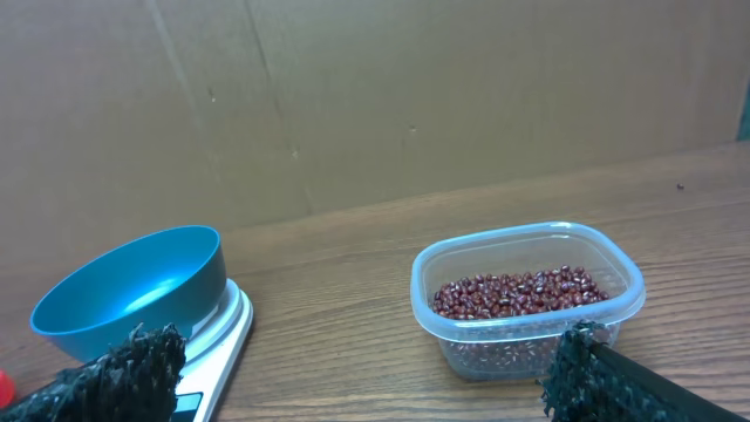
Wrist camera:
**How much do the fingers need to go left or right to get in line with the scale at (219, 332)? [centimeters] A rough figure will do. Digits only. Positive means right.**
-15

**Is 31 centimetres more than the distance from the fingertips to the blue bowl at (152, 283)? Yes or no?**
no

**How much more forward travel do the fingers need to be level with the scale at (219, 332)? [centimeters] A rough figure will do. Digits only.**
21

